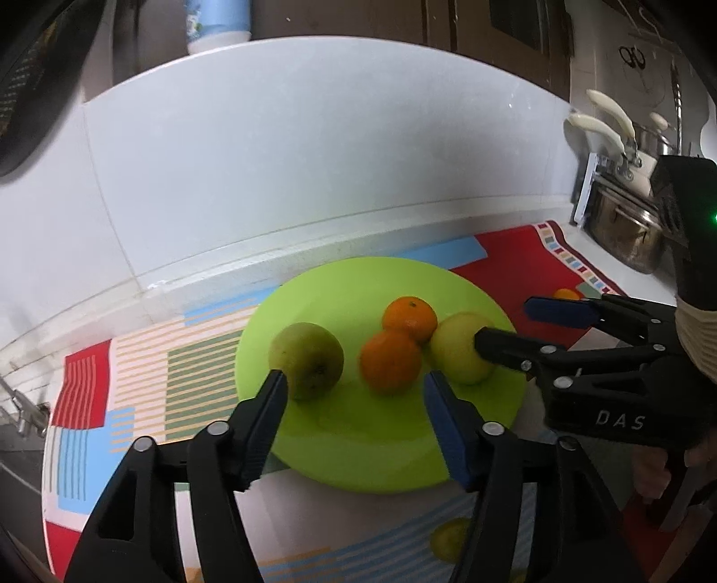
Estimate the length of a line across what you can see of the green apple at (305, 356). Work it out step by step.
Actual size: about 4.8 cm
Edge pixels: (284, 328), (329, 390)
Size in the image = sqrt((329 - 284)^2 + (390 - 328)^2) = 77 px
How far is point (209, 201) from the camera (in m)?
0.21
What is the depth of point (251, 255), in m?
0.25
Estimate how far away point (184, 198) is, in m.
0.19
